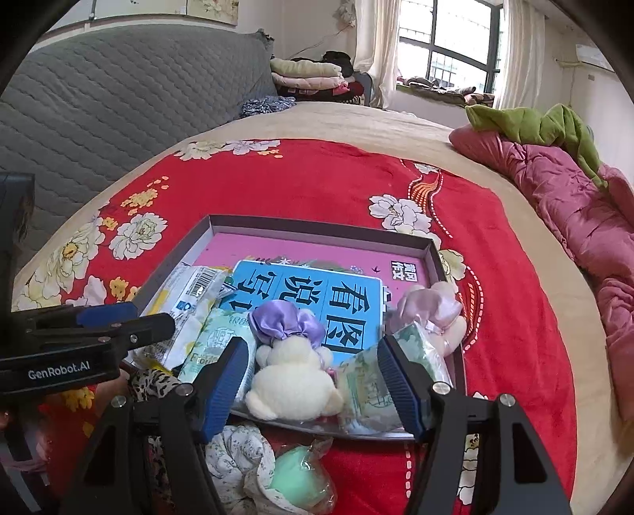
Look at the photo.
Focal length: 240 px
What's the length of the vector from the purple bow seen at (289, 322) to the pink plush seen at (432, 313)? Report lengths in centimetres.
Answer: 10.8 cm
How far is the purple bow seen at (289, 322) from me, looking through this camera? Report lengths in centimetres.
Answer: 17.5 cm
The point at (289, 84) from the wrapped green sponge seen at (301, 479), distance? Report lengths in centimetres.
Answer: 191.7 cm
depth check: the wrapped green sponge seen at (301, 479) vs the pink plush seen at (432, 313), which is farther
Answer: the pink plush
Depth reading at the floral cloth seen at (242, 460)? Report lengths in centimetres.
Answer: 11.2 cm
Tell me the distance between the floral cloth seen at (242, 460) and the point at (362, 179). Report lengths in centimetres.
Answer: 45.3 cm
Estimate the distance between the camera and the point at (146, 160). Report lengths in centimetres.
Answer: 57.5 cm
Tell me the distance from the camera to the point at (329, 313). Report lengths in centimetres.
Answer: 23.0 cm
